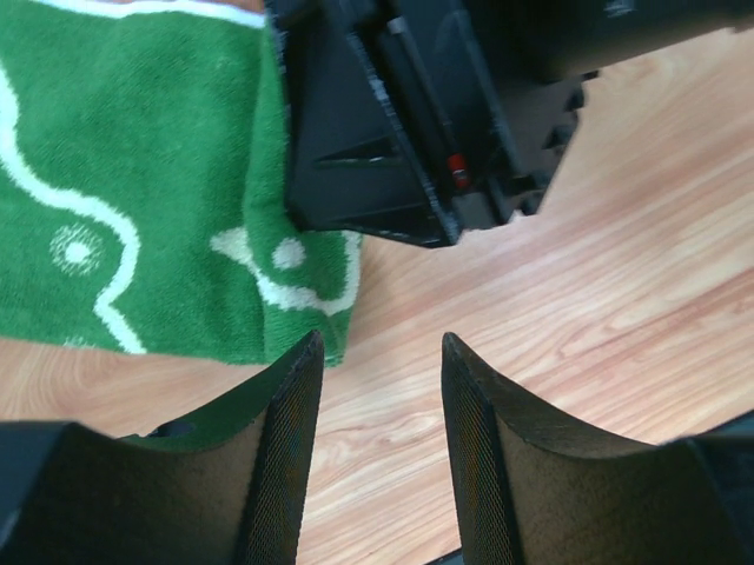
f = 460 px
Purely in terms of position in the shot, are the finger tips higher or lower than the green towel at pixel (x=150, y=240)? In the shot, the finger tips appear lower than the green towel at pixel (x=150, y=240).
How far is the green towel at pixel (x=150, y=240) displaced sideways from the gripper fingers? 8.9 cm left.
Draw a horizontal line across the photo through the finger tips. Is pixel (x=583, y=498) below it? Yes.
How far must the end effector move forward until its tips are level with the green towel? I'd say 4.5 cm.
